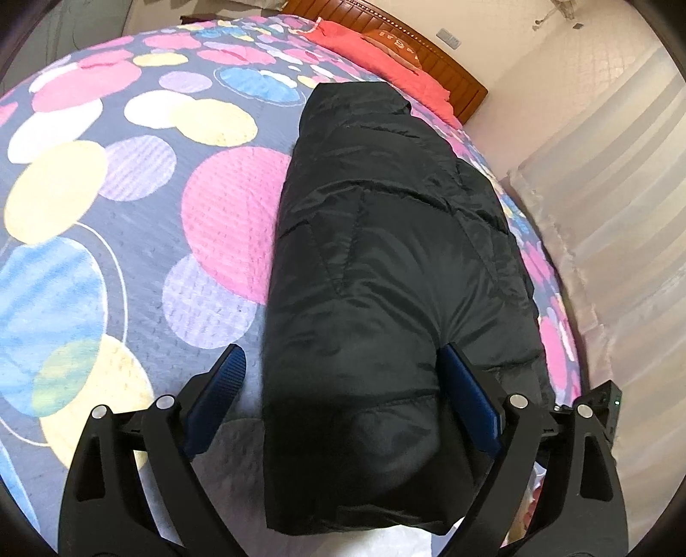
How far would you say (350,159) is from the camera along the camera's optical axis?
15.3cm

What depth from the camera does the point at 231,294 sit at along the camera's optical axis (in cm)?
15.4

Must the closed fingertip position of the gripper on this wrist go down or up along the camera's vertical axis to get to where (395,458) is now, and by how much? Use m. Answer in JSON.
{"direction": "down", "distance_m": 0.027}

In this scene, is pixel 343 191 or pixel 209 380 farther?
pixel 343 191

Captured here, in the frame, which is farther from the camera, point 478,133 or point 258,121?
point 478,133

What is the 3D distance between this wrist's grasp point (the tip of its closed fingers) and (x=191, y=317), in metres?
0.088

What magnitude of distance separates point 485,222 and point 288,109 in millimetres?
310

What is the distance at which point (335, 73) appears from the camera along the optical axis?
602 mm

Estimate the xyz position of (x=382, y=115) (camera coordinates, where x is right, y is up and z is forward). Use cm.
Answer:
(3.3, 13.6, 19.0)

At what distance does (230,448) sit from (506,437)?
0.412ft

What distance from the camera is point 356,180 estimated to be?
0.142 metres

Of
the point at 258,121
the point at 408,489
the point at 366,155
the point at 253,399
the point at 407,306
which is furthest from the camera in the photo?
the point at 258,121

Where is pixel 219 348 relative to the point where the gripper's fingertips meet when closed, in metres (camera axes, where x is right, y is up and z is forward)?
(-0.070, -0.005, 0.004)

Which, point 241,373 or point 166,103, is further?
point 166,103

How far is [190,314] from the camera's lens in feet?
0.438

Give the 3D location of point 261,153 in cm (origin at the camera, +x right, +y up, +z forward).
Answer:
(-8.1, 12.4, 23.5)

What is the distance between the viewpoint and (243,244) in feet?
0.576

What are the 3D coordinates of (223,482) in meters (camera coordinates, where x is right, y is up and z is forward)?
(-0.061, -0.104, 0.093)

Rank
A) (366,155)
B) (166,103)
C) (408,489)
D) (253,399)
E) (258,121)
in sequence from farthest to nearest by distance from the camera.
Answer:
(258,121), (166,103), (366,155), (253,399), (408,489)

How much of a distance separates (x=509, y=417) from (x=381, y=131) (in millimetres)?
194

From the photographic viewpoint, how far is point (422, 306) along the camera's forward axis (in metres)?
0.104

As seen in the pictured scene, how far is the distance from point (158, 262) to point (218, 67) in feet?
1.278

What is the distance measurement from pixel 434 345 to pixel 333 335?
0.140 feet

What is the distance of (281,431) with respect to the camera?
3.37 inches

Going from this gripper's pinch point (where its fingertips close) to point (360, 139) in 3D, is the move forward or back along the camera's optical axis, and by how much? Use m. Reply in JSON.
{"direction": "forward", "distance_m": 0.036}

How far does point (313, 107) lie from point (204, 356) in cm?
22.4

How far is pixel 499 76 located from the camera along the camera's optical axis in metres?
1.215
